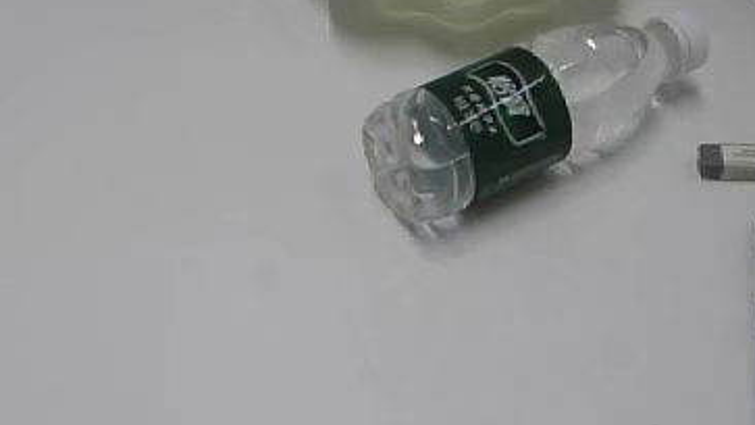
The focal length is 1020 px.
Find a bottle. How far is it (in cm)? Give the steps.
Position in the image: (568, 94)
Opposite edges: (514, 48), (561, 159)
Apparent span = sqrt((561 - 514)^2 + (159 - 48)^2) = 121 px
Physical span ≈ 5.4 cm
Depth = focal length * physical span / apparent span = 1020 * 5.4 / 121 = 45.5 cm
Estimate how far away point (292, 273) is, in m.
0.453
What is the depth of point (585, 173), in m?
0.485
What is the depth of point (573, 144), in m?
0.461
